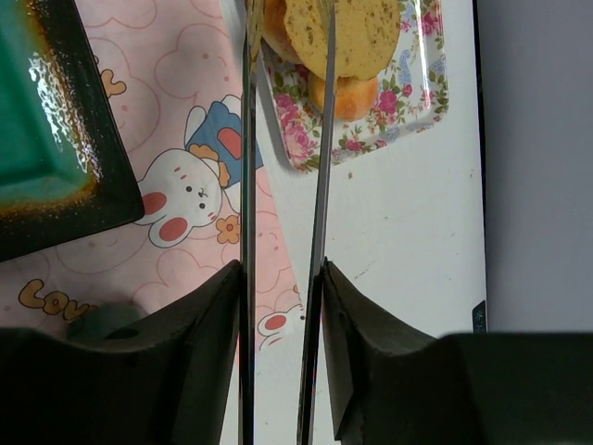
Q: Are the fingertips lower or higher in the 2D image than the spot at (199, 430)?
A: Higher.
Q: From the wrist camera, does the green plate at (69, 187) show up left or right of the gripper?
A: Left.
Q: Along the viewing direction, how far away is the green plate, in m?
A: 0.228 m.
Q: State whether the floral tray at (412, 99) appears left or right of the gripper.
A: Right.
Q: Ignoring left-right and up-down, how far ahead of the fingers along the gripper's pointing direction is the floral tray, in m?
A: 0.270 m.
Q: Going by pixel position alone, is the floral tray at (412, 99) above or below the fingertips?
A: Above.
